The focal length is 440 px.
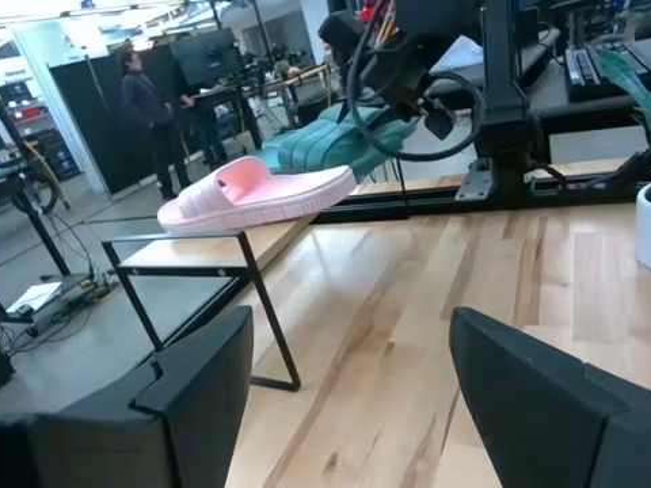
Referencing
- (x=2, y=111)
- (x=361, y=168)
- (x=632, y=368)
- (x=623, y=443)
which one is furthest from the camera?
(x=2, y=111)

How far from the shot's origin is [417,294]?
0.546m

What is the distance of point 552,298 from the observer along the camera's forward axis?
47.4 centimetres

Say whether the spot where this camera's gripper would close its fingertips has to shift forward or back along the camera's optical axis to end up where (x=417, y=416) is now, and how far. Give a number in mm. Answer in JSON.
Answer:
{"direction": "forward", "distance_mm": 274}

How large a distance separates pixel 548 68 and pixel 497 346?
143.6 cm

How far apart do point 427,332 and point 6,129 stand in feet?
10.294

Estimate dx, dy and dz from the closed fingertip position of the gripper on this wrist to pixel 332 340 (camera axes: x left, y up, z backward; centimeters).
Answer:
(-0.1, -9.2, -40.0)

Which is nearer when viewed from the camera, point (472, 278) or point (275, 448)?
point (275, 448)

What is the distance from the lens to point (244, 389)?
0.310ft

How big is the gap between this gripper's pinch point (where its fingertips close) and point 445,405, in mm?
318

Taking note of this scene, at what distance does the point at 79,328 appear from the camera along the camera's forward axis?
261.5 cm

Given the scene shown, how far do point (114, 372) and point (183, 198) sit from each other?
195.8cm

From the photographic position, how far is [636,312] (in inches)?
16.78

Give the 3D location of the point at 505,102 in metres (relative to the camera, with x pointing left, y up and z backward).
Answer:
(-0.247, 0.195, -0.612)

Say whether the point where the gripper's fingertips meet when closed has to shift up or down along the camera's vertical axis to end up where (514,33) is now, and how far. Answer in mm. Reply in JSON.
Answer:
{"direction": "up", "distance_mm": 308}

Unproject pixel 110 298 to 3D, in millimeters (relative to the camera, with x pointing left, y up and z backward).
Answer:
(1434, -368, -2876)

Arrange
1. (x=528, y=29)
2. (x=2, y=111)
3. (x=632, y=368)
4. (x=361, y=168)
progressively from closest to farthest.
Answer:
(x=632, y=368)
(x=361, y=168)
(x=528, y=29)
(x=2, y=111)

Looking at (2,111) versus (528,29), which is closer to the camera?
(528,29)

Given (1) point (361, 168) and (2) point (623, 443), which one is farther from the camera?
(1) point (361, 168)

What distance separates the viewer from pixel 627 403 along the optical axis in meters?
0.061

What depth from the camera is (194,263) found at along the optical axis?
0.442m

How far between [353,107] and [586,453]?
0.471m

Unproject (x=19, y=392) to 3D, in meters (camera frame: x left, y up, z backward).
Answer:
(1.553, -0.755, -2.157)

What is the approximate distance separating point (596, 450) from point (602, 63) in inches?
21.62

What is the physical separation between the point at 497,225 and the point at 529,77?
69.3 centimetres

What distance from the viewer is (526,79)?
1124 millimetres

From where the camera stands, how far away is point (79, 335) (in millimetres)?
2546
